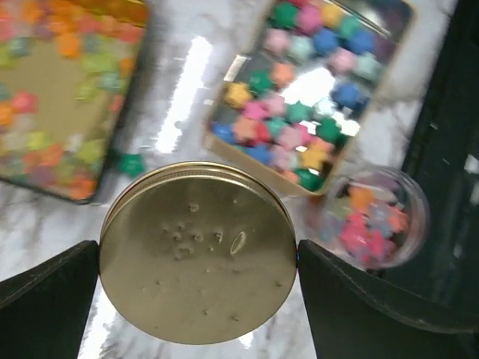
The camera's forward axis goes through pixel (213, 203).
What are the coordinates, in cm, of the pink candy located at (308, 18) in a camera-centered frame with axes x right, y down, z forward?
Answer:
(8.8, -17.1, 33.2)
Where is the orange star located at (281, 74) located with respect to the camera? Answer as x, y, z in cm, with axes x right, y down, z forward.
Answer:
(6.1, -11.6, 32.4)
quick one: x, y, z of the gold round lid from the camera in cm? axes x right, y down, z forward.
Answer:
(-0.5, 1.9, 13.8)
